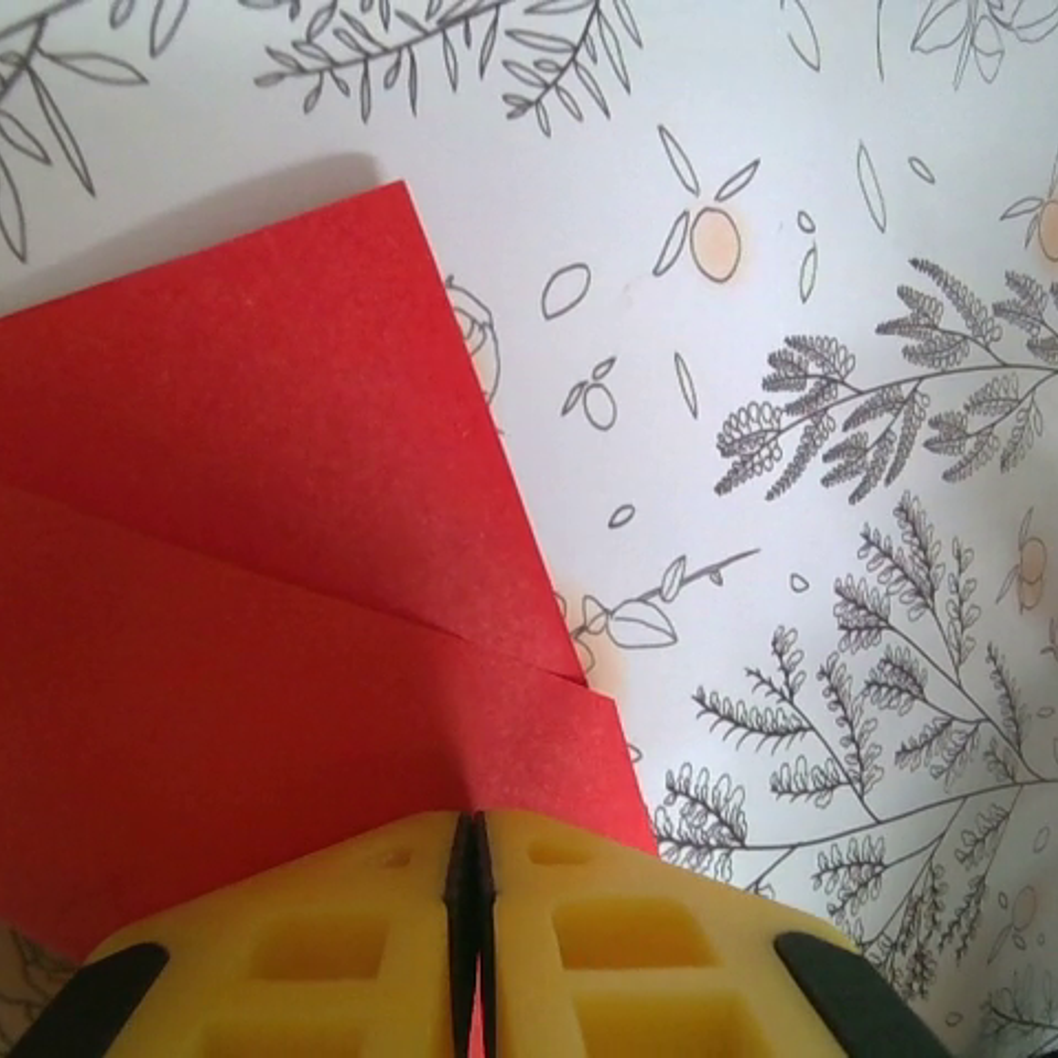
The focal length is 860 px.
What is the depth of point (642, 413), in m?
0.10
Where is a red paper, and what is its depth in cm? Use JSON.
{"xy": [84, 721], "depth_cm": 7.3}
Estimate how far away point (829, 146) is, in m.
0.12
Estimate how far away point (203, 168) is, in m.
0.07
